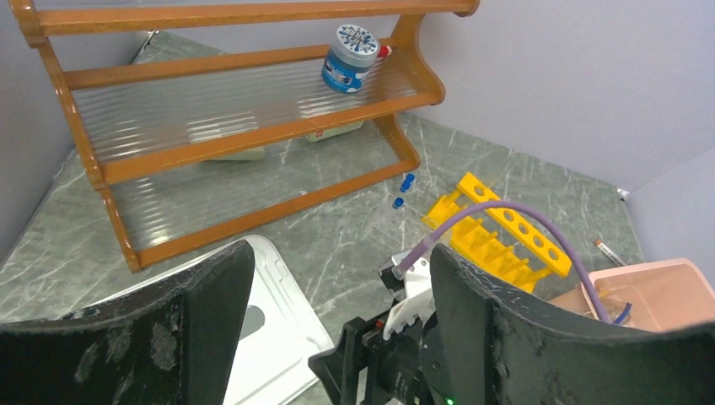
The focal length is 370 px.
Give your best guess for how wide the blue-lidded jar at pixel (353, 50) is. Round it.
roughly 6 centimetres
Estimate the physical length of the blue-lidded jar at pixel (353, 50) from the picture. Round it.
My estimate is 9 centimetres.
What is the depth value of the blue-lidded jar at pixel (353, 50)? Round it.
Around 47 centimetres.
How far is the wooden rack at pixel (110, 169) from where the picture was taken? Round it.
It's roughly 35 centimetres from the lens.
